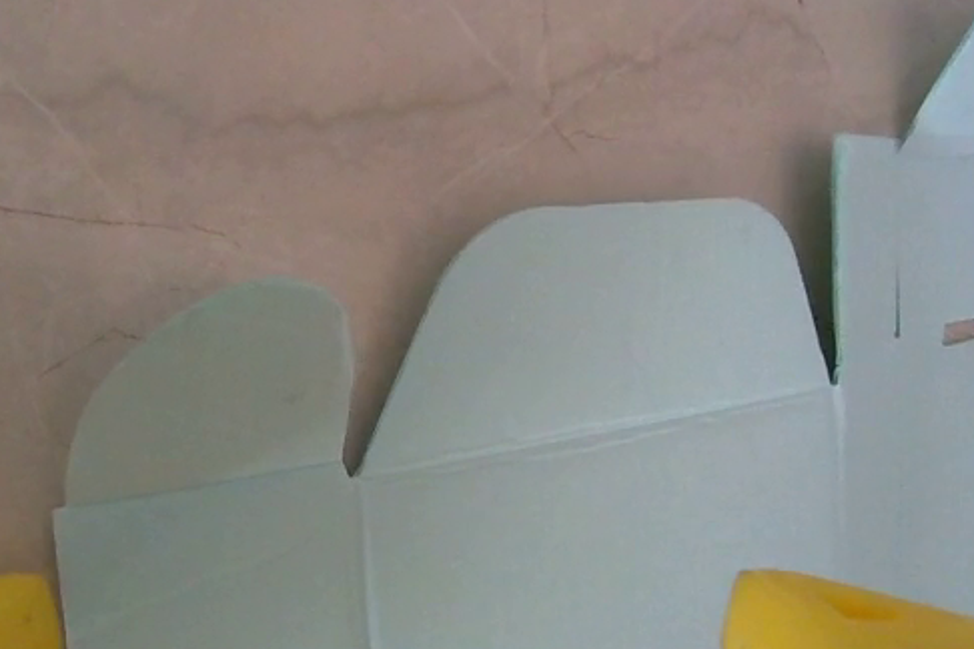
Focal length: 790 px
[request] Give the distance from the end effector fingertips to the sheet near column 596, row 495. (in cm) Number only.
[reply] 5.9
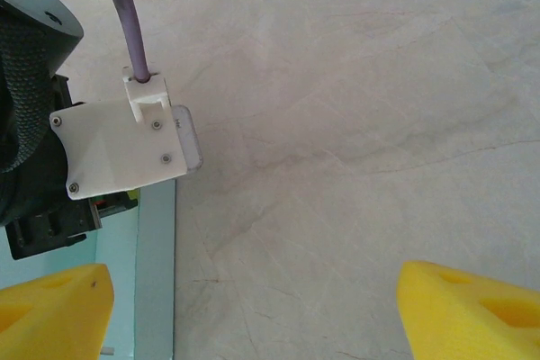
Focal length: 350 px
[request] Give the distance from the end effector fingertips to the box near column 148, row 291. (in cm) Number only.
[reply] 19.9
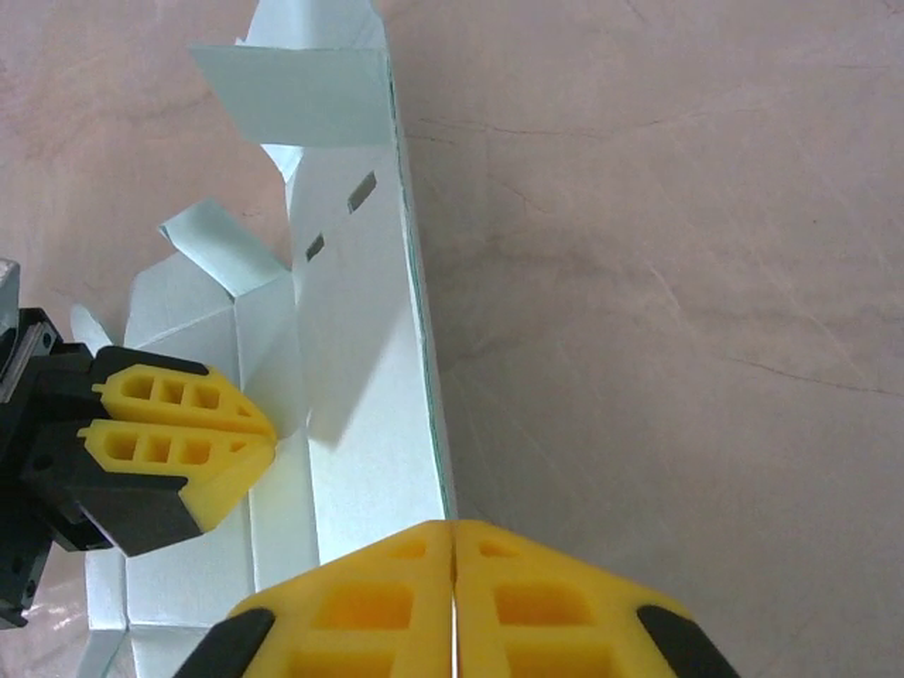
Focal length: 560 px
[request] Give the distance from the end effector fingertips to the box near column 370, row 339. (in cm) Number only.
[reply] 8.7
